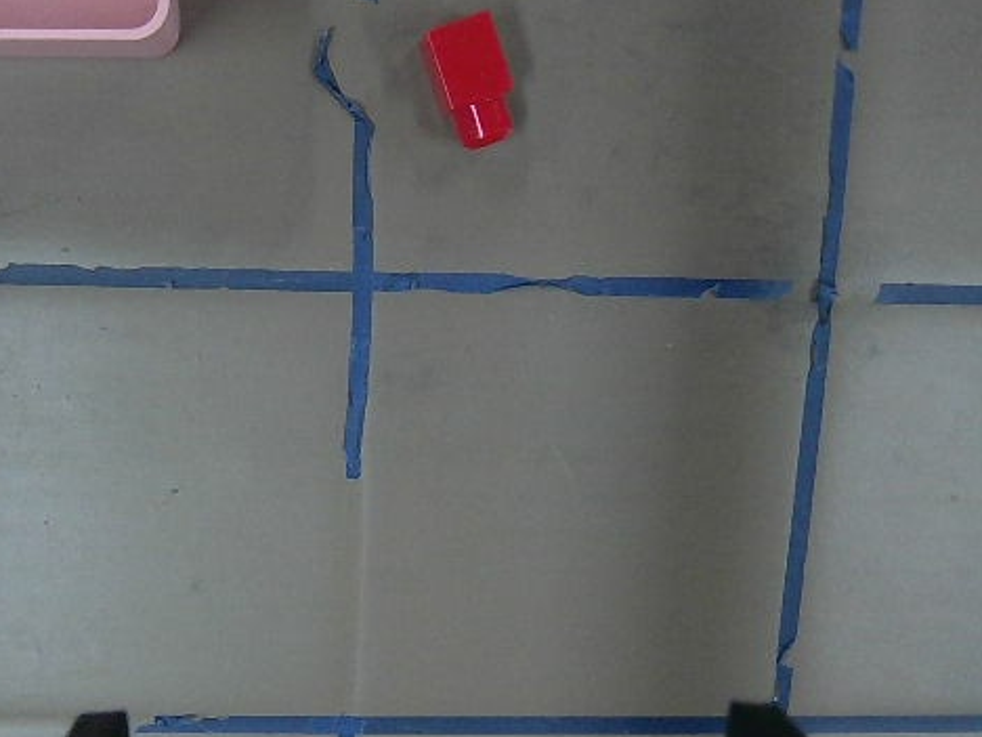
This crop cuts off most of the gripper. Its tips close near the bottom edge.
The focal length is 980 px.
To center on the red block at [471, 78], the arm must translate right.
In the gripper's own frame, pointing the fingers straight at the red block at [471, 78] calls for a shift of 4 centimetres right and 16 centimetres up.
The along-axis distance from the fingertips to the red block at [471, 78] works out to 31 centimetres.
